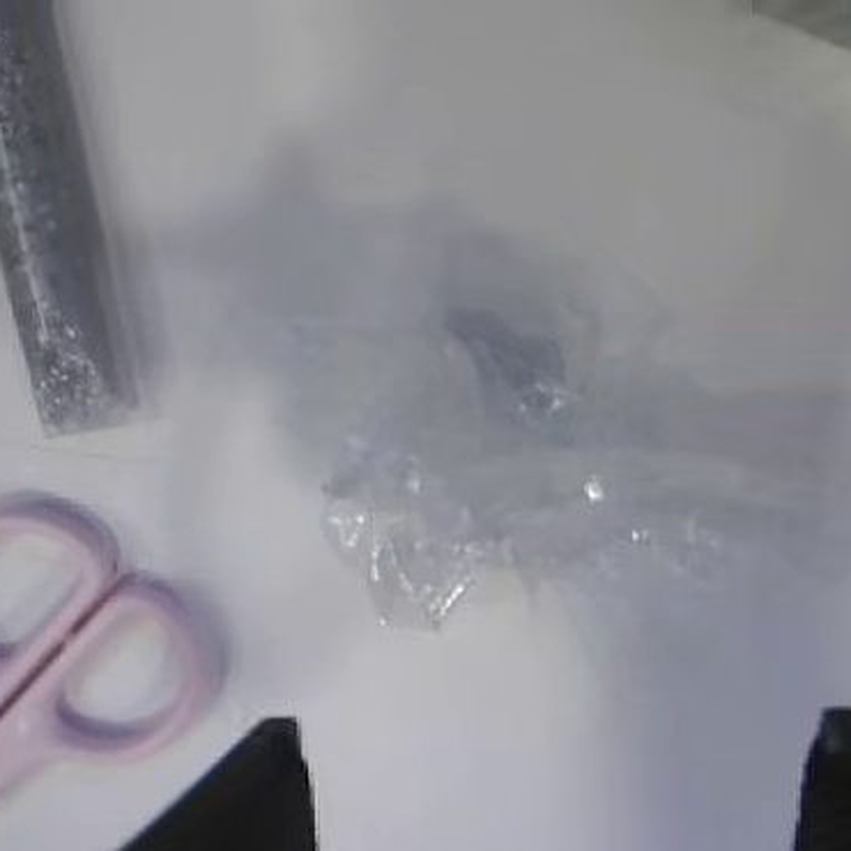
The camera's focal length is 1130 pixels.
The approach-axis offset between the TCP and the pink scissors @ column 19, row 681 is 7.8 cm.
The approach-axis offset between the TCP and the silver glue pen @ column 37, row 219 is 9.7 cm.
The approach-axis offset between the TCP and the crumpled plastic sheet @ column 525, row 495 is 9.7 cm.
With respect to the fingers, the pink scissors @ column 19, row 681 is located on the left.
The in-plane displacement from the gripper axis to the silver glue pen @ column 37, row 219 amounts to 8.5 cm to the left and 3.8 cm up.
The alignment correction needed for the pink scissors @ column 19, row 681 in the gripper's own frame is 9.6 cm to the left and 4.1 cm down.
